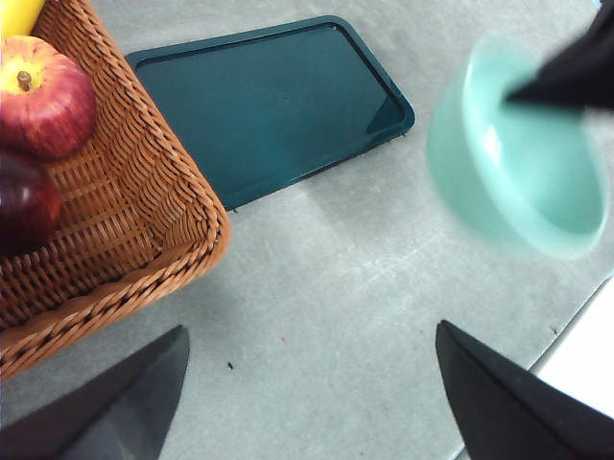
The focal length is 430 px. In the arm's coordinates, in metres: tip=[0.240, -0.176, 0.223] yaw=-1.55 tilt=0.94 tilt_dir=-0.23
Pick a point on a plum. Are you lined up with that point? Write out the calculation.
Plum: pixel (24, 201)
Spot straight below the gripper: (218, 425)
Error right in the picture ≈ -0.127 m
Error up in the picture ≈ 0.099 m
Picture right, in the arm's axes = (cos(yaw), sin(yaw)) = (cos(-1.55), sin(-1.55)) = (0.021, -1.000)
Picture up, in the arm's axes = (-sin(yaw), cos(yaw)) = (1.000, 0.021)
Move = error right × picture right + error up × picture up = -0.127 × (0.021, -1.000) + 0.099 × (1.000, 0.021) = (0.096, 0.129) m
Target = tip + move = (0.240, -0.176) + (0.096, 0.129) = (0.336, -0.047) m
Length of the move = √(0.096² + 0.129²) = 0.161 m
Lined up (within 0.02 m)? 0.161 ≥ 0.02, so no
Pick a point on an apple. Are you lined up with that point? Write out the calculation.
Apple: pixel (43, 96)
Spot straight below the gripper: (218, 425)
Error right in the picture ≈ -0.133 m
Error up in the picture ≈ 0.162 m
Picture right, in the arm's axes = (cos(yaw), sin(yaw)) = (cos(-1.55), sin(-1.55)) = (0.021, -1.000)
Picture up, in the arm's axes = (-sin(yaw), cos(yaw)) = (1.000, 0.021)
Move = error right × picture right + error up × picture up = -0.133 × (0.021, -1.000) + 0.162 × (1.000, 0.021) = (0.159, 0.136) m
Target = tip + move = (0.240, -0.176) + (0.159, 0.136) = (0.399, -0.040) m
Length of the move = √(0.159² + 0.136²) = 0.209 m
Lined up (within 0.02 m)? 0.209 ≥ 0.02, so no
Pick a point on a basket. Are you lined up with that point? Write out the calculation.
Basket: pixel (126, 216)
Spot straight below the gripper: (218, 425)
Error right in the picture ≈ -0.083 m
Error up in the picture ≈ 0.132 m
Picture right, in the arm's axes = (cos(yaw), sin(yaw)) = (cos(-1.55), sin(-1.55)) = (0.021, -1.000)
Picture up, in the arm's axes = (-sin(yaw), cos(yaw)) = (1.000, 0.021)
Move = error right × picture right + error up × picture up = -0.083 × (0.021, -1.000) + 0.132 × (1.000, 0.021) = (0.130, 0.086) m
Target = tip + move = (0.240, -0.176) + (0.130, 0.086) = (0.370, -0.090) m
Length of the move = √(0.130² + 0.086²) = 0.156 m
Lined up (within 0.02 m)? 0.156 ≥ 0.02, so no
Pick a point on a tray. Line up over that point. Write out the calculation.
Tray: pixel (270, 106)
Spot straight below the gripper: (218, 425)
Error right in the picture ≈ 0.015 m
Error up in the picture ≈ 0.275 m
Picture right, in the arm's axes = (cos(yaw), sin(yaw)) = (cos(-1.55), sin(-1.55)) = (0.021, -1.000)
Picture up, in the arm's axes = (-sin(yaw), cos(yaw)) = (1.000, 0.021)
Move = error right × picture right + error up × picture up = 0.015 × (0.021, -1.000) + 0.275 × (1.000, 0.021) = (0.275, -0.009) m
Target = tip + move = (0.240, -0.176) + (0.275, -0.009) = (0.515, -0.185) m
Length of the move = √(0.275² + (-0.009)²) = 0.275 m
Already lined up (within 0.02 m)? 0.275 ≥ 0.02, so no
